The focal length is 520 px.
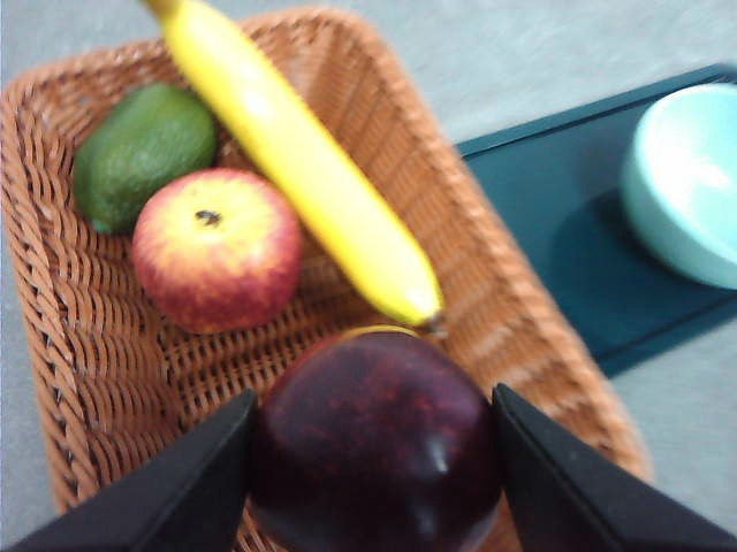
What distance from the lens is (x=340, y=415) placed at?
0.328 ft

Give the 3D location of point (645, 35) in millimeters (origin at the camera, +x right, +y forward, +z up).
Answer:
(205, 402, 186)

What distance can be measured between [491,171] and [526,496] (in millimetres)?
253

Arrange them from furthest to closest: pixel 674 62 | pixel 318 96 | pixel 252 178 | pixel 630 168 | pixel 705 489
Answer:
pixel 674 62
pixel 318 96
pixel 630 168
pixel 705 489
pixel 252 178

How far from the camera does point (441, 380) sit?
10.8cm

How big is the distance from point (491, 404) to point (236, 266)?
123 mm

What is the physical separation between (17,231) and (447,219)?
184 mm

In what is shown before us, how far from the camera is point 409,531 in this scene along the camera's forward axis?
0.095 metres

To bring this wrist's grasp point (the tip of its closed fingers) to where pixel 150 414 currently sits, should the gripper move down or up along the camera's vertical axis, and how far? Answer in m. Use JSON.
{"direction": "down", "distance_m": 0.028}

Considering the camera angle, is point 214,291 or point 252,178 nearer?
point 214,291

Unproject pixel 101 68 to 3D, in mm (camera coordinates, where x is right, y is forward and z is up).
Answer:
(-136, 259, 103)

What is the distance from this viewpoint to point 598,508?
74mm

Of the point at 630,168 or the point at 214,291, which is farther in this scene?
the point at 630,168

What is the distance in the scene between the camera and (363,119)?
0.294 metres

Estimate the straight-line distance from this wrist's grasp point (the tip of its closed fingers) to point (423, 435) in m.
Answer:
0.026

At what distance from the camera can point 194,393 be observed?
0.240 meters

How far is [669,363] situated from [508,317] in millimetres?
116

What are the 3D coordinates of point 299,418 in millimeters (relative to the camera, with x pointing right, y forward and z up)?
(-15, 102, -28)

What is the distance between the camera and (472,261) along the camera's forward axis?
239 millimetres

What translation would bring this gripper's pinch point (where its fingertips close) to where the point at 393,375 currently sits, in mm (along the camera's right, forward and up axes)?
(2, -17, 9)

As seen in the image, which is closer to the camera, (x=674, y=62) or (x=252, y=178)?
(x=252, y=178)

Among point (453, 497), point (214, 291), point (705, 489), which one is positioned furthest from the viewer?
point (705, 489)

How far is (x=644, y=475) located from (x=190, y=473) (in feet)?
0.566

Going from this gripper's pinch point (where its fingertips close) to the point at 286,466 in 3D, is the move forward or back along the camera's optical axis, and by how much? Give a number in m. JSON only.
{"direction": "back", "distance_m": 0.023}

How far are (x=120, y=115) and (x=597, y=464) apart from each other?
247 millimetres

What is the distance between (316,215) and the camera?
0.808 feet

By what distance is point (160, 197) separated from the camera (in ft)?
0.701
